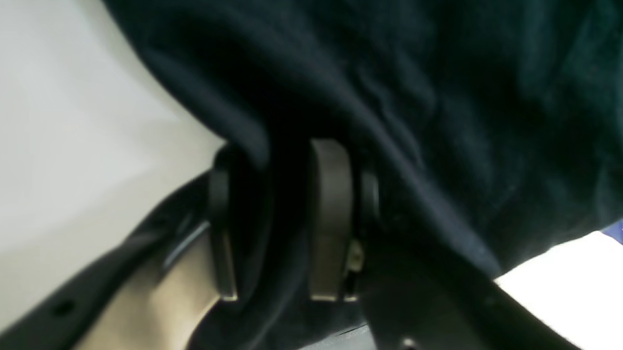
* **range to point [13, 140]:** 10 centimeters
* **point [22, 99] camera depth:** 9 centimeters
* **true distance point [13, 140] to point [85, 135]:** 2 centimeters
